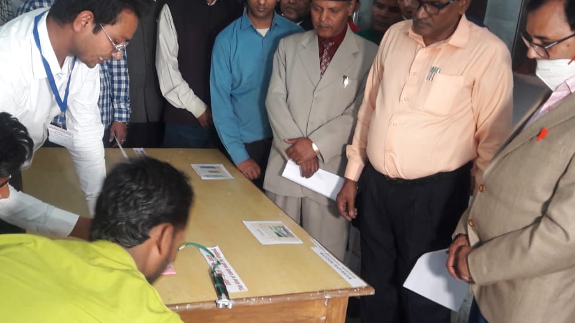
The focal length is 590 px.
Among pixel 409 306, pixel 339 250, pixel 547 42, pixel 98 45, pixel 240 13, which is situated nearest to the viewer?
pixel 547 42

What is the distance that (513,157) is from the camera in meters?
1.60

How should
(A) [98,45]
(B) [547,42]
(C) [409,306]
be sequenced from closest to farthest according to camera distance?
1. (B) [547,42]
2. (A) [98,45]
3. (C) [409,306]

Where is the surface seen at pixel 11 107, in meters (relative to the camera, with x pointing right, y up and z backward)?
(-0.83, 0.16, -1.74)

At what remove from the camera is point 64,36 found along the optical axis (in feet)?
5.96

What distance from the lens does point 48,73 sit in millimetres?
1821

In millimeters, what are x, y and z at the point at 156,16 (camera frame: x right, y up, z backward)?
(-699, 776, -3088)

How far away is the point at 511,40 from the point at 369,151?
969 millimetres

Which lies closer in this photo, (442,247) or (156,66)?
(442,247)

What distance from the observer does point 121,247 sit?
1.07 m

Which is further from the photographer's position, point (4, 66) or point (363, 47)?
point (363, 47)

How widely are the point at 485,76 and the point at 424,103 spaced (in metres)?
0.21

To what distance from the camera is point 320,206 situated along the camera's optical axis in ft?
8.40

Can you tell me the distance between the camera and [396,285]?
2.29 metres

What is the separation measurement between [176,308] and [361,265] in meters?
1.08

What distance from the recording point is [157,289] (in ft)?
4.98

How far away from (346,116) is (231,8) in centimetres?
103

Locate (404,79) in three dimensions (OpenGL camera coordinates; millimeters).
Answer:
(413, 291, -2081)

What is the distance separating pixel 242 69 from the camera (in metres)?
2.77

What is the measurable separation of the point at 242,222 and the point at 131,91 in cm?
142

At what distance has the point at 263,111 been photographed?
2.82 metres

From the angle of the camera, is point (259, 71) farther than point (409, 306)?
Yes

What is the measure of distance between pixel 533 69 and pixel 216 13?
5.10 feet
